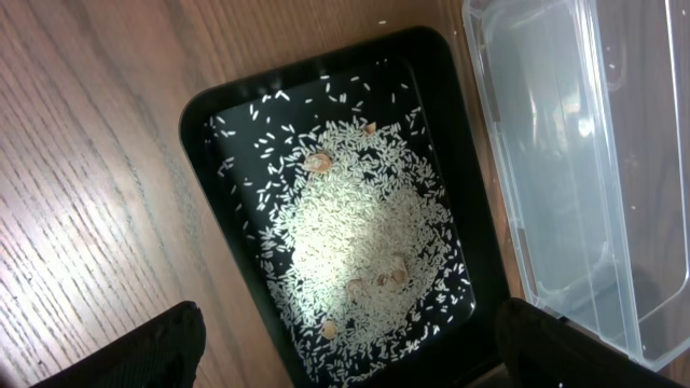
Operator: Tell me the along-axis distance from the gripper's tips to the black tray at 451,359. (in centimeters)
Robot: 15.1 centimeters
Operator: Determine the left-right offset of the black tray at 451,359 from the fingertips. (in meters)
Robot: right 0.095 meters
